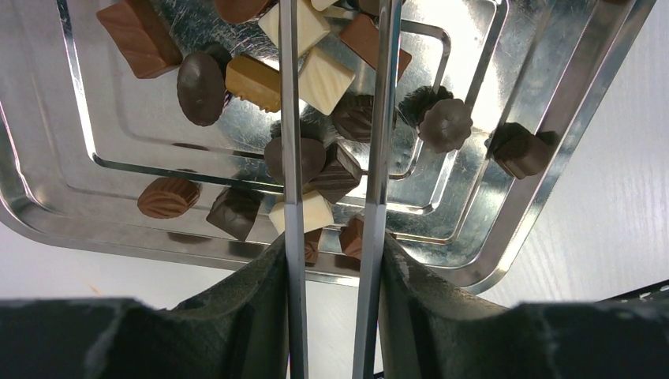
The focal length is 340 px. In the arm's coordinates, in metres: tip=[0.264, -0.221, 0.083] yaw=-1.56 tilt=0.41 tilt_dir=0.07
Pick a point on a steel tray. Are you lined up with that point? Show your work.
Steel tray: pixel (101, 133)
Going straight down, the gripper lands at: (338, 179)
Offset right in the picture ~ -0.143 m
Offset up in the picture ~ 0.024 m
Picture right, in the arm's axes = (cos(yaw), sin(yaw)) = (cos(-1.56), sin(-1.56)) = (0.011, -1.000)
Picture up, in the arm's axes = (-sin(yaw), cos(yaw)) = (1.000, 0.011)
Move = offset right * picture right + offset up * picture up = -0.143 * (0.011, -1.000) + 0.024 * (1.000, 0.011) = (0.022, 0.143) m
Goal = tip + move = (0.264, -0.221) + (0.022, 0.143) = (0.286, -0.078) m
Distance to move = sqrt(0.022**2 + 0.143**2) = 0.145 m
Lined up (within 0.02 m)? 0.145 >= 0.02, so no
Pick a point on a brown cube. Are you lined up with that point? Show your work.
Brown cube: pixel (128, 19)
Going straight down, the gripper lands at: (338, 179)
Offset right in the picture ~ -0.097 m
Offset up in the picture ~ 0.084 m
Picture right, in the arm's axes = (cos(yaw), sin(yaw)) = (cos(-1.56), sin(-1.56)) = (0.011, -1.000)
Picture up, in the arm's axes = (-sin(yaw), cos(yaw)) = (1.000, 0.011)
Move = offset right * picture right + offset up * picture up = -0.097 * (0.011, -1.000) + 0.084 * (1.000, 0.011) = (0.083, 0.098) m
Goal = tip + move = (0.264, -0.221) + (0.083, 0.098) = (0.347, -0.123) m
Distance to move = sqrt(0.083**2 + 0.098**2) = 0.128 m
Lined up (within 0.02 m)? 0.128 >= 0.02, so no
